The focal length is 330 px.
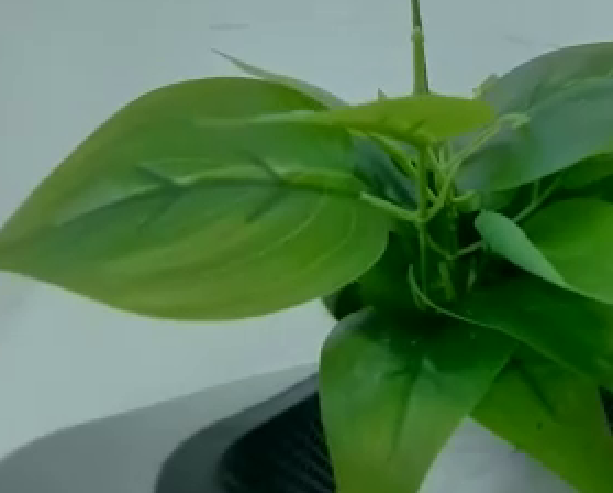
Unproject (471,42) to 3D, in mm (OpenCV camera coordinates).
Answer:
(398, -553, 711)

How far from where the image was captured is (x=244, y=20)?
680 mm

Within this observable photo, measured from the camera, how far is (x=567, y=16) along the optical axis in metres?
0.664

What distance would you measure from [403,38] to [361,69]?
5.28 inches

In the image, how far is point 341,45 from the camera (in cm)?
71.2

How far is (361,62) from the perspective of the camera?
731 millimetres

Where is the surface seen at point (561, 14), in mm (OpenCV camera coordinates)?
(721, -740, 663)

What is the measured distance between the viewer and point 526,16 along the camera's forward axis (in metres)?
0.672

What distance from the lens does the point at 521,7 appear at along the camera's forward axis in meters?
0.663

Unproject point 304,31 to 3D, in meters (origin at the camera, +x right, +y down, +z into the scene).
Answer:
(-0.038, -0.477, 0.696)

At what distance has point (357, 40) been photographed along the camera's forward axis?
708mm

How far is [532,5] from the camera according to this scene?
65.7 centimetres

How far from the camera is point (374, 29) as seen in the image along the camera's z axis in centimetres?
69.6
